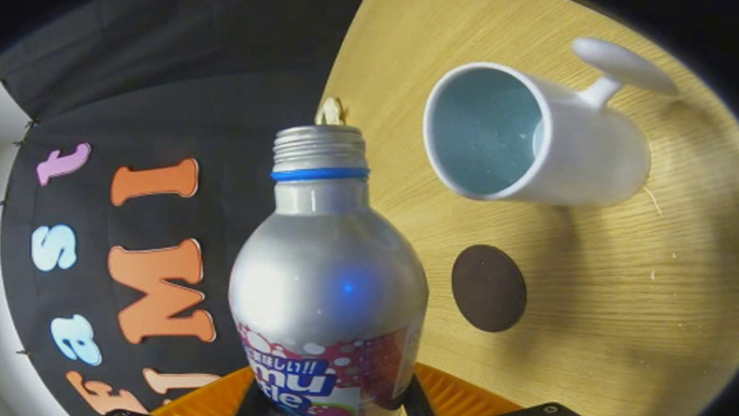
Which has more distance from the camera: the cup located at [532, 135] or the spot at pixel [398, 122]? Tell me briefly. The spot at pixel [398, 122] is the more distant one.
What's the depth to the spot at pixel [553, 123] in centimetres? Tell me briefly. Somewhere near 8.5 cm.
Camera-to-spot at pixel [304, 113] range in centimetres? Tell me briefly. It's 79.9 cm away.
